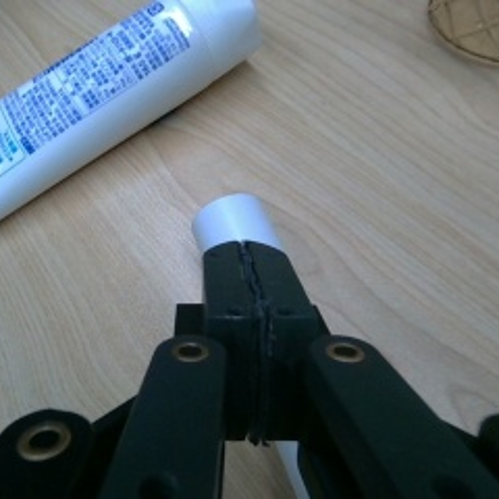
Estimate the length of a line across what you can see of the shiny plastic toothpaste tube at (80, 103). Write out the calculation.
Actual size ≈ 3.9 cm
Edges: (55, 65), (110, 149)
Size in pixels = √((110 − 55)² + (149 − 65)²) = 100 px
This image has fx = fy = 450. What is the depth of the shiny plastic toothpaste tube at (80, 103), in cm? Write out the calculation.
Distance = focal length × actual size ÷ size in pixels = 450 × 3.9 ÷ 100 = 17.6 cm
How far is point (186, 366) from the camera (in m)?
0.066
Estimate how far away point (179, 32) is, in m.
0.173
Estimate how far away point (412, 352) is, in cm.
13.8
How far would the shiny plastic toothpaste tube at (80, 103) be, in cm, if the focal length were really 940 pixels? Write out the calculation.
Distance = focal length × actual size ÷ size in pixels = 940 × 3.9 ÷ 100 = 36.7 cm
